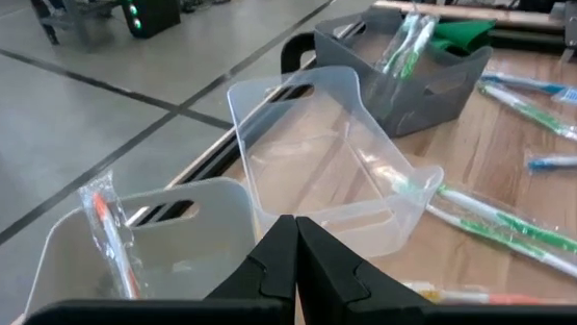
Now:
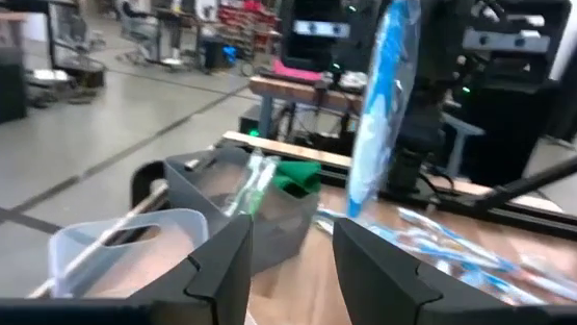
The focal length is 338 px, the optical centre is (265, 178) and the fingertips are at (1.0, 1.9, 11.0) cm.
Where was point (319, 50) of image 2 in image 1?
out of view
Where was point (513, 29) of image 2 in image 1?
out of view
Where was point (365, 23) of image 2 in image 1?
out of view
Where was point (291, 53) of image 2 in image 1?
out of view
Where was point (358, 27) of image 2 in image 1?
out of view
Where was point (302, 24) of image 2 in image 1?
out of view
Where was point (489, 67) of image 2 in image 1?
out of view
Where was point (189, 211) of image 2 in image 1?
[344, 67]
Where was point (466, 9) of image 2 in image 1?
out of view
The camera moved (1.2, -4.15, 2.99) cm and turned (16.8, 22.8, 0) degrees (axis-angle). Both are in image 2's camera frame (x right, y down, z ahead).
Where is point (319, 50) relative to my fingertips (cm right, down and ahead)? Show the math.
In image 1: out of view, so can't triangulate
Depth by eye ≈ 27.7 cm
Right of the camera = (x − centre x) × depth / focal length = (319 − 265) × 27.7 / 338 = 4.4 cm
Down from the camera = (y − centre y) × depth / focal length = (50 − 178) × 27.7 / 338 = -10.5 cm
From the fingertips = (right, down, depth) − fingertips = (4.4, -10.5, 27.7) − (1.0, 1.9, 11.0) = (3.4, -12.4, 16.7) cm
Is that point where the fingertips would close? no
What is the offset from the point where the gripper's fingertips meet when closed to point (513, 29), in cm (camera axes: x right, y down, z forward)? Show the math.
In image 1: out of view, so can't triangulate
Depth by eye ≈ 22.4 cm
Right of the camera ≈ 16.7 cm
Down from the camera ≈ -10.0 cm
From the fingertips = (right, down, depth) − fingertips = (16.7, -10.0, 22.4) − (1.0, 1.9, 11.0) = (15.7, -11.9, 11.4) cm
Is that point where the fingertips would close? no
